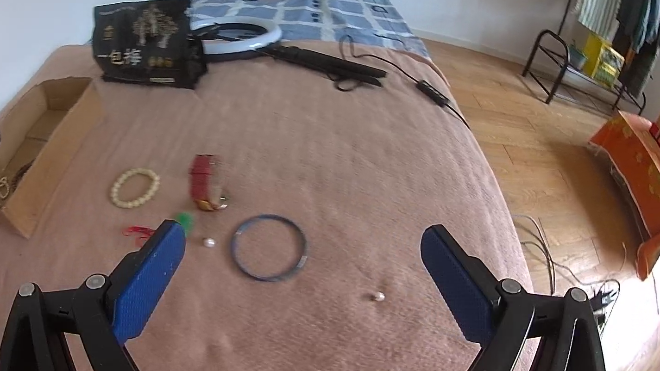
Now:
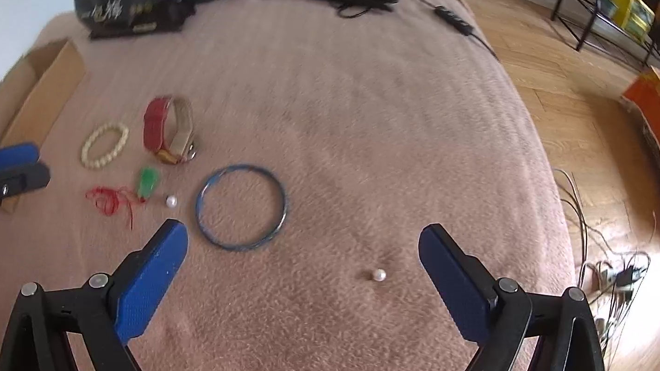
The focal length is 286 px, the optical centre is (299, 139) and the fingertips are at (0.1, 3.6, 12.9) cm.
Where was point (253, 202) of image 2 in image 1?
[279, 244]
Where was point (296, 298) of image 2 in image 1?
[318, 315]
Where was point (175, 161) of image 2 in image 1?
[212, 209]
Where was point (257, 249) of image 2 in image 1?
[285, 280]
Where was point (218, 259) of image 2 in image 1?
[253, 288]
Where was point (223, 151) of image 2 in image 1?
[251, 204]
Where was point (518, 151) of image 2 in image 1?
[482, 203]
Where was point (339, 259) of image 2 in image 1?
[348, 286]
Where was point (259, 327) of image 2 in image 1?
[290, 339]
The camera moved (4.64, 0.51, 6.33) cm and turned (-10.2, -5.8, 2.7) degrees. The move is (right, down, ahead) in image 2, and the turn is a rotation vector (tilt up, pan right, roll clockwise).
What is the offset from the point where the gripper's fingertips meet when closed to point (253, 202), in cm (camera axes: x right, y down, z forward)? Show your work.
In image 1: (279, 244)
Lens distortion: small
Without the rotation = (279, 244) rotated by (10.2, 5.8, -2.7) degrees = (312, 189)
Parallax in x = 312 - 253 = 59 px
Pixels from centre = 312 - 299 = 13 px
Depth = (focal length * move right - pixels from centre * move ahead) / parallax = (286 * 4.64 - 13 * 6.33) / 59 = (1327.04 - 82.29) / 59 = 1244.75 / 59 = 21.1 cm
Right of the camera ~ -3.6 cm
Down from the camera ~ 4.8 cm
Offset = (right, down, depth) - fingertips = (-3.6, 4.8, 21.1) - (0.1, 3.6, 12.9) = (-3.7, 1.2, 8.2) cm
Between the fingers? no
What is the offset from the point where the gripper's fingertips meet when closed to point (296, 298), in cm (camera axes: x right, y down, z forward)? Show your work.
In image 1: (318, 315)
Lens distortion: too large to triangulate
Depth ~ 16.6 cm
Right of the camera ~ -0.2 cm
Down from the camera ~ 10.4 cm
Offset = (right, down, depth) - fingertips = (-0.2, 10.4, 16.6) - (0.1, 3.6, 12.9) = (-0.3, 6.8, 3.7) cm
Between the fingers? no
